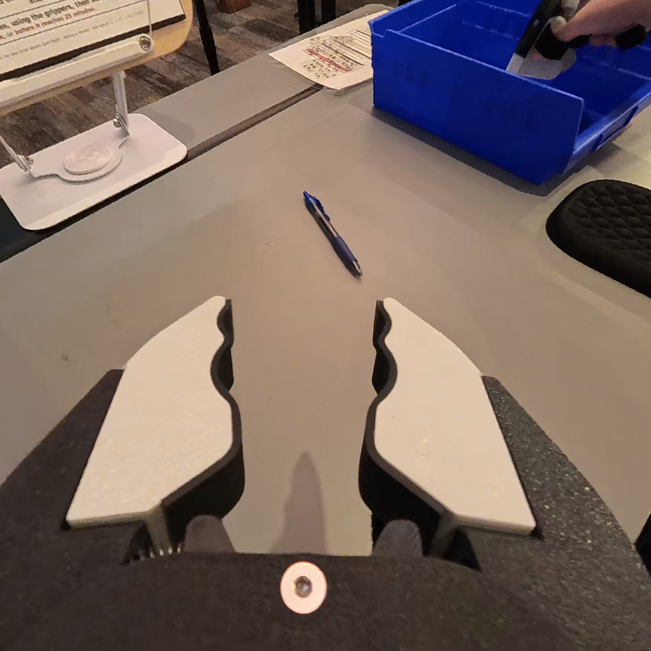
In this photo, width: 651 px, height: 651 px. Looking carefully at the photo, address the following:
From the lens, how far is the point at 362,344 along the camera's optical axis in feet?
1.113

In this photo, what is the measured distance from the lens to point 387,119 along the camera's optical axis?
1.765ft

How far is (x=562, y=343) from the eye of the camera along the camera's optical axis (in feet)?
1.105

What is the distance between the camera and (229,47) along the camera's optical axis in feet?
7.637

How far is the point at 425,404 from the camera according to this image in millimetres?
85

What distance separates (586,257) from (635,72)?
287 millimetres

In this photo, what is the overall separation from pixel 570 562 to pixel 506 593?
0.015m

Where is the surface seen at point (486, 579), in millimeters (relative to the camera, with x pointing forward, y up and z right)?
(52, -34, 22)

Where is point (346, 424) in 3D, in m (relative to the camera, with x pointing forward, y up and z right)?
(0.300, -0.078, 0.016)

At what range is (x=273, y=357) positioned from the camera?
1.089ft

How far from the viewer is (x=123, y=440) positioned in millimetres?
72

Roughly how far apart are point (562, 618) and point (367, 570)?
0.027m

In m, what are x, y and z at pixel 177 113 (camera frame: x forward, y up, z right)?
(0.564, 0.326, -0.229)

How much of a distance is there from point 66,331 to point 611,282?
0.524 meters

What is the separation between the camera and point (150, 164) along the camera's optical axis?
48.7 cm

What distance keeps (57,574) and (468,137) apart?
543mm

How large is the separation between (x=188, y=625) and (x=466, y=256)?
1.305 feet

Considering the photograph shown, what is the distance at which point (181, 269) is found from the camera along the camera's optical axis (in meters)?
0.390
